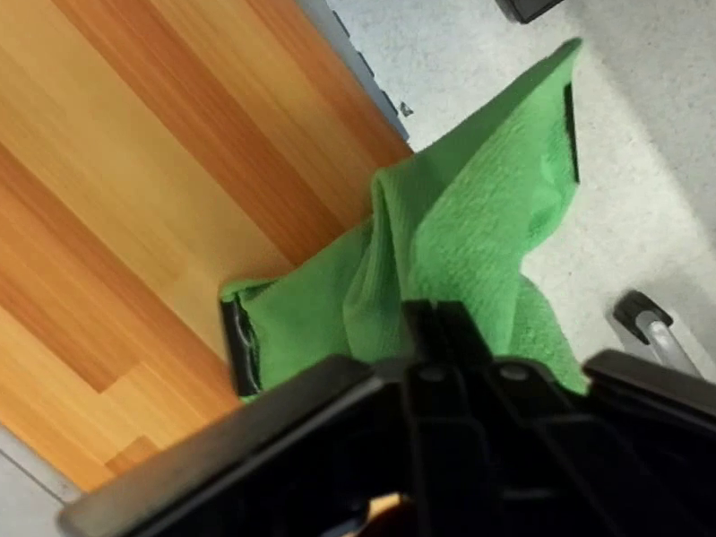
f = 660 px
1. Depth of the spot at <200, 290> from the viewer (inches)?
12.6 inches
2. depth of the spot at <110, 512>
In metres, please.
0.084 metres
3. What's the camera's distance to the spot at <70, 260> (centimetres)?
30.9 centimetres
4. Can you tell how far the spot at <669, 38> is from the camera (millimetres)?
874 millimetres
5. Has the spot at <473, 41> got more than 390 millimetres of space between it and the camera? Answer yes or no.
yes
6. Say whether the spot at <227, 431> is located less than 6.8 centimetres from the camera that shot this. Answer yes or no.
no
